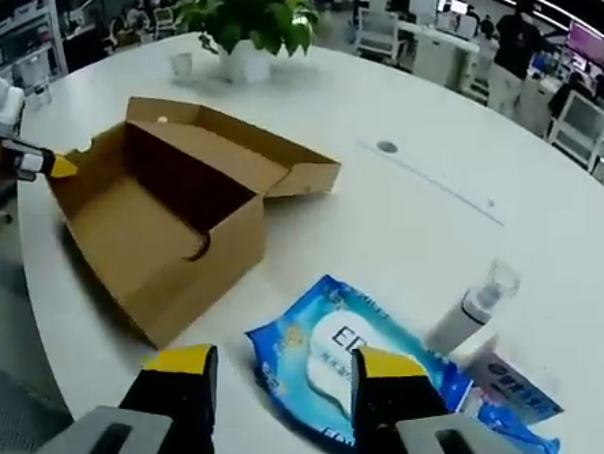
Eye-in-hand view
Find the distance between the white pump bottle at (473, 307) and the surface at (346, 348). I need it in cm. Around 10.5 cm, point to point.
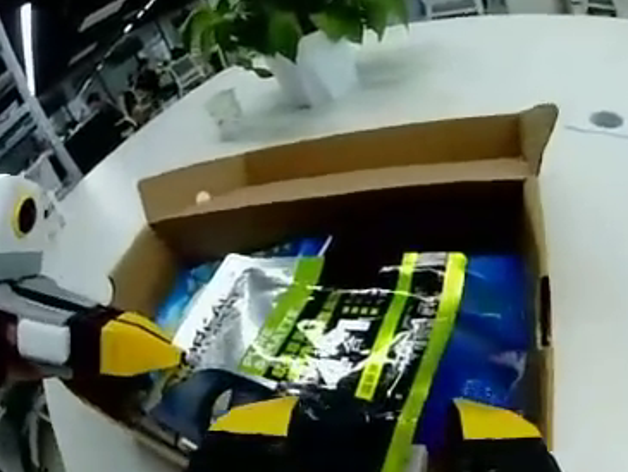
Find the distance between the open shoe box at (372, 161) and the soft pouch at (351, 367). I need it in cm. Around 24.5 cm, point to point.
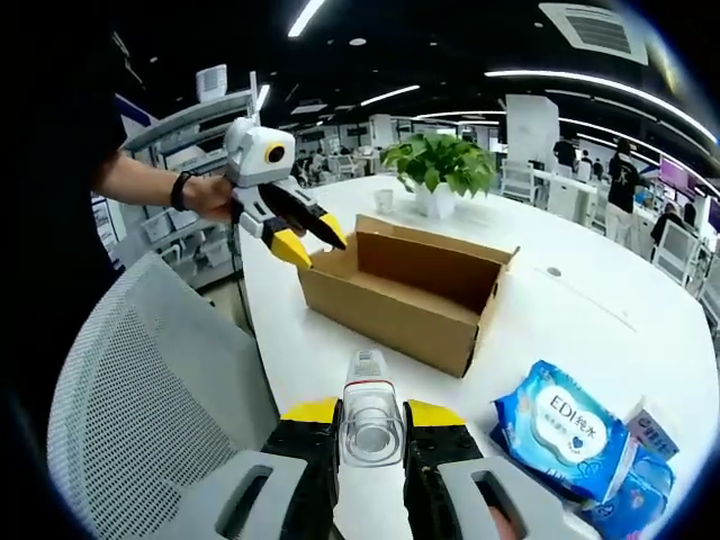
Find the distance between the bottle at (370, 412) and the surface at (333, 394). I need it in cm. Around 19.4 cm, point to point.
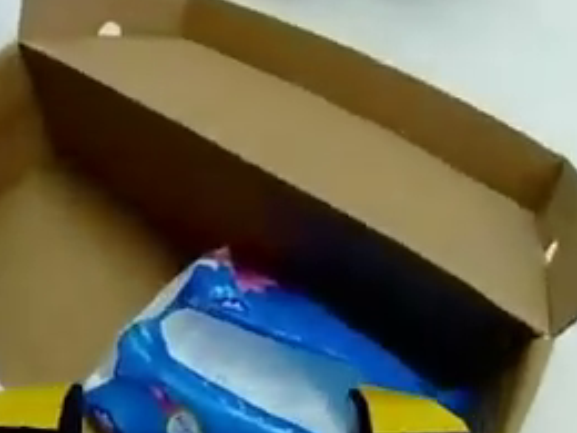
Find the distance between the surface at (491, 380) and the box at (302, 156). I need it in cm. Around 11.7 cm, point to point.
